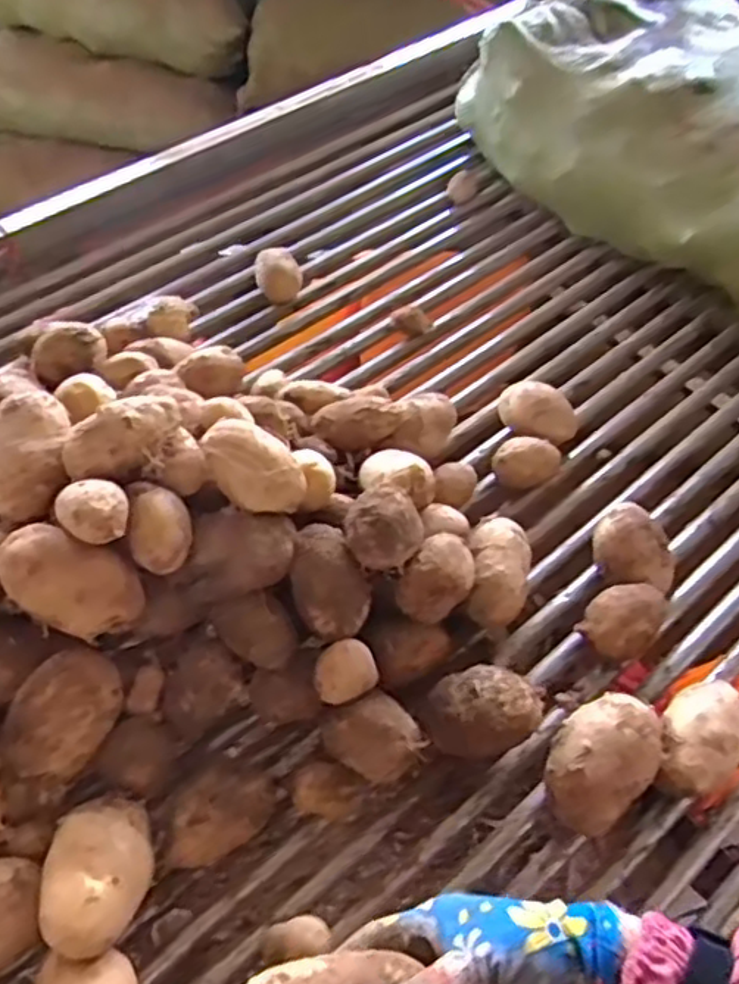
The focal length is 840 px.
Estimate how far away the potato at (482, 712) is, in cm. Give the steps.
Edges: (418, 712), (546, 712)
Real size ≈ 9.7 cm
Apparent size = 546 - 418 = 128 px
Distance = focal length · real size / apparent size = 840 · 9.7 / 128 = 63.7 cm
